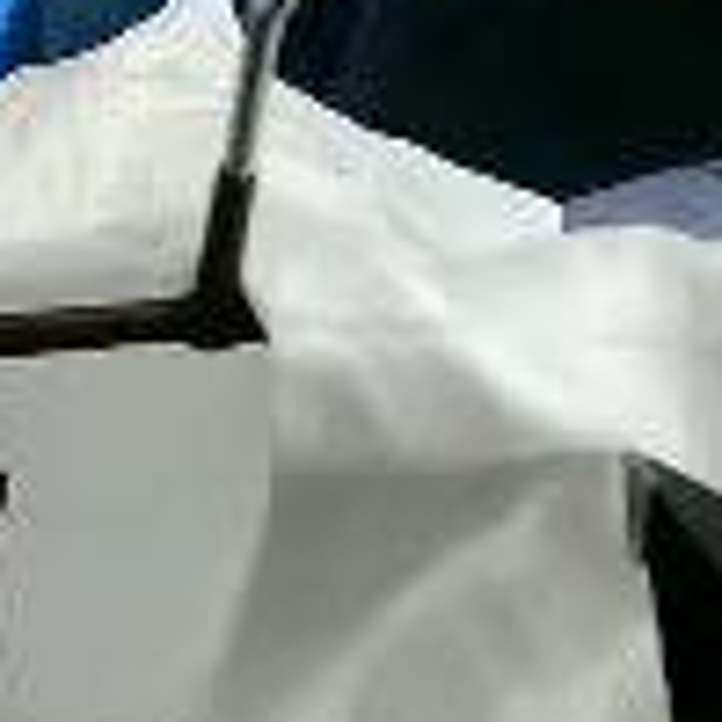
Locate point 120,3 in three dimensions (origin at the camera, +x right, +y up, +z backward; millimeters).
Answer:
(-119, 176, -853)

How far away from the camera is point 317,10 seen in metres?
0.901

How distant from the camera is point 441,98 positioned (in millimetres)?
907

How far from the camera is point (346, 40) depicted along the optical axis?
900 millimetres

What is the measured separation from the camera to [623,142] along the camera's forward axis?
3.099ft

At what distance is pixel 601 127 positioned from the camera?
943 mm

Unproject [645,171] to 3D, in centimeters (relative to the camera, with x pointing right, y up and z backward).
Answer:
(15.2, 10.2, -94.1)

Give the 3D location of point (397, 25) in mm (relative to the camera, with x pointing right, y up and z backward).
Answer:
(19, 177, -919)

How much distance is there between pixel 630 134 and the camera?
37.35 inches

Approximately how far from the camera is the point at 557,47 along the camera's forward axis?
961 mm

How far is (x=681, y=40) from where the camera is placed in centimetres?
100.5

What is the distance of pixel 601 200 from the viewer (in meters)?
0.909
